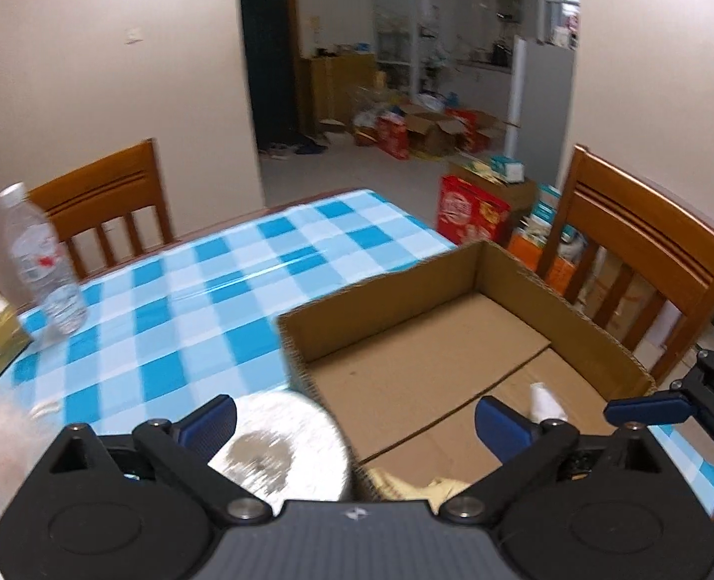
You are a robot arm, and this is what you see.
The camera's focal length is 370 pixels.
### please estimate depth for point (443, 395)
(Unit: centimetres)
about 31 centimetres

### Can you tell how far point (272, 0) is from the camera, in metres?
about 2.82 metres

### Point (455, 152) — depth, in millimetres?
about 3091 millimetres

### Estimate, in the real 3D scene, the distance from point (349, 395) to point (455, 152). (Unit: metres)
about 3.20 metres

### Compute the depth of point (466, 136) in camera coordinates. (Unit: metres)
about 3.03 metres

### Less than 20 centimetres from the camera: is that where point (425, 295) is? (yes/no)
no

